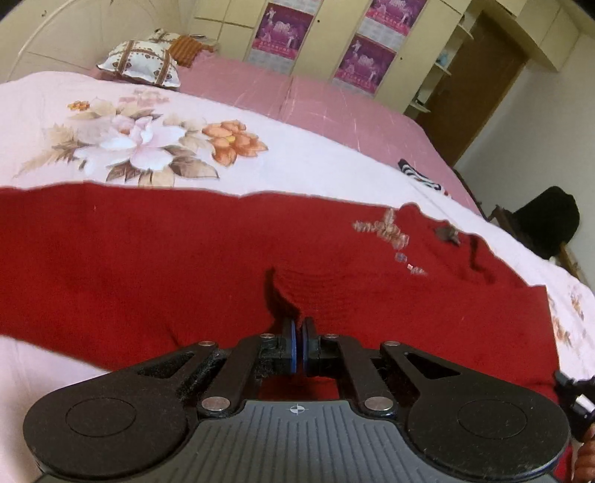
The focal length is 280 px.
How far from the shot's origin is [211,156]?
23.5 centimetres

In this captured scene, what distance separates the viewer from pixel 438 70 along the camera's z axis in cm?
219.5

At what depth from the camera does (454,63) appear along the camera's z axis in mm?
2103

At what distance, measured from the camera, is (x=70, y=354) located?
103 mm

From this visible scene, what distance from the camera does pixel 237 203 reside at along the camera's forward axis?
20.2 cm

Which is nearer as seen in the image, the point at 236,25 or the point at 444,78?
the point at 236,25

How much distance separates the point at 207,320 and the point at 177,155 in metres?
0.158

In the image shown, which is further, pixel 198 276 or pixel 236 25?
pixel 236 25

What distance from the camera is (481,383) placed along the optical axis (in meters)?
0.062

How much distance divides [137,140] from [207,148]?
0.070m

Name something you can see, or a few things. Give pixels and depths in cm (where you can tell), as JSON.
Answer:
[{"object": "pale floral quilt", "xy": [149, 141], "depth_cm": 21.7}, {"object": "small beaded motif", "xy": [387, 230], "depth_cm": 25.5}, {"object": "pink sheet", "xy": [335, 108], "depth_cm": 120.8}, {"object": "striped cloth", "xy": [420, 175]}, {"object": "red knitted garment", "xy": [156, 260], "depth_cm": 15.1}, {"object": "dark chair", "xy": [547, 223]}]

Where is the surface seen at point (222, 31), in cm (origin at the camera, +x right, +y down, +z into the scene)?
(-63.7, -193.0, 171.6)

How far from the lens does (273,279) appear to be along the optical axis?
164 mm

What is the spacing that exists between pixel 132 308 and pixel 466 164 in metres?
3.971

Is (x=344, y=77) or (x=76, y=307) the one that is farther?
(x=344, y=77)

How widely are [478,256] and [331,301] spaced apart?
0.813 ft

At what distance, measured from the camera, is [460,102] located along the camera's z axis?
2457mm

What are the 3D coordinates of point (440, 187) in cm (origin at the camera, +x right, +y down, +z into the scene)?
(61.1, -30.7, 105.4)
